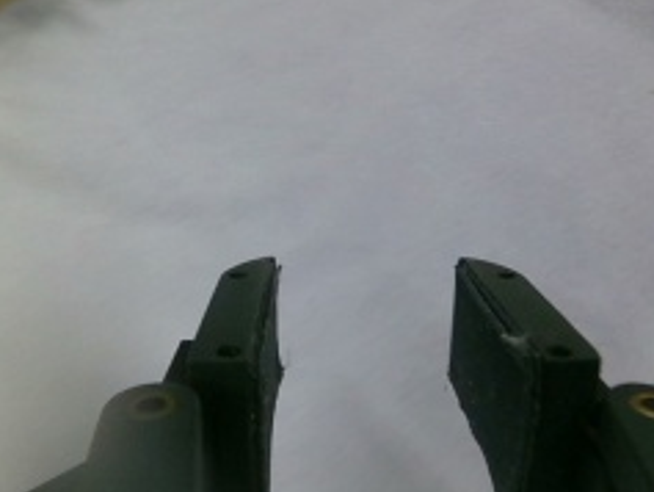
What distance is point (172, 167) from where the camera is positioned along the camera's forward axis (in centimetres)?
23.4

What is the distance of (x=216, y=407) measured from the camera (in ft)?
0.246

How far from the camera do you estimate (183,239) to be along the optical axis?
0.693 ft

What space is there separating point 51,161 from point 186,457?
8.65 inches

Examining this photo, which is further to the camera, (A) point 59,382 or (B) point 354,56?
(B) point 354,56

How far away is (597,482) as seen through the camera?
7.0 cm

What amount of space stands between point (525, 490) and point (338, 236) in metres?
0.132

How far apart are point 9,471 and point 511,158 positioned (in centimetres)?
19.1

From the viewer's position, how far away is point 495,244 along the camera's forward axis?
0.193m

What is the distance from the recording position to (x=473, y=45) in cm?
25.2

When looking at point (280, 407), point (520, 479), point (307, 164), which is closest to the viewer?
point (520, 479)

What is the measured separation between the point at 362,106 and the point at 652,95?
0.348ft

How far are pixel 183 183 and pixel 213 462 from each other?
0.165m

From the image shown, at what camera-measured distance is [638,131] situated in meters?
0.214

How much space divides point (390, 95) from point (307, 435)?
13.9 cm

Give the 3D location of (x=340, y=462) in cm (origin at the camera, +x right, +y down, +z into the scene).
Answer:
(0.4, 5.8, 15.8)

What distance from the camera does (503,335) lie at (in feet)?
0.265

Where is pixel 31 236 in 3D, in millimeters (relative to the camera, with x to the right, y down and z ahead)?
(-113, -4, 225)

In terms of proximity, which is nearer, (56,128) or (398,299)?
(398,299)

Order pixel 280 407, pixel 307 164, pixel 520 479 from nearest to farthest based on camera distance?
pixel 520 479 < pixel 280 407 < pixel 307 164

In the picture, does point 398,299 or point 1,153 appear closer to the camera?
point 398,299

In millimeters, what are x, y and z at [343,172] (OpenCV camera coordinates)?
(6, -26, 218)

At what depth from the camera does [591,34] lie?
24.7cm
